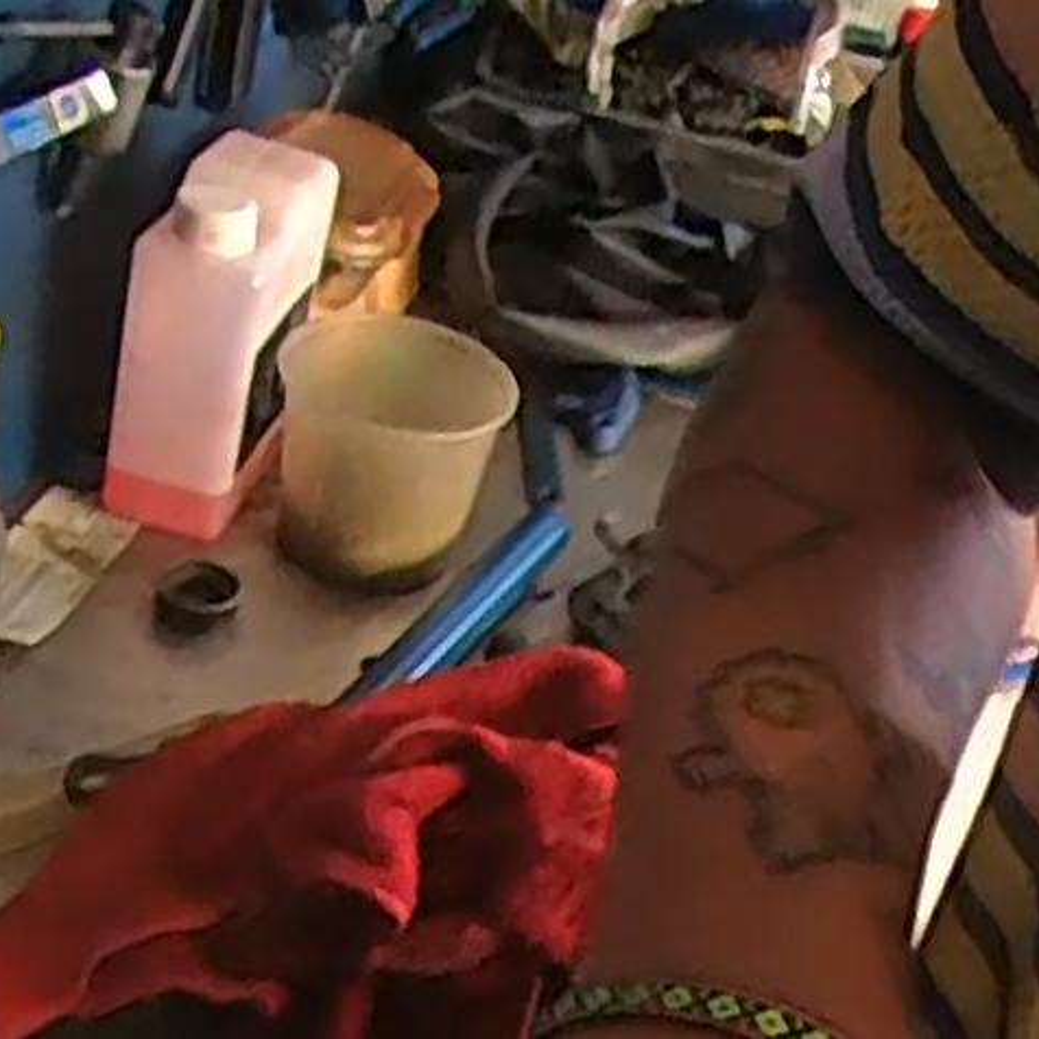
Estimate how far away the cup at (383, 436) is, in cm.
76.4
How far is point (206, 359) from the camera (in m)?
0.718
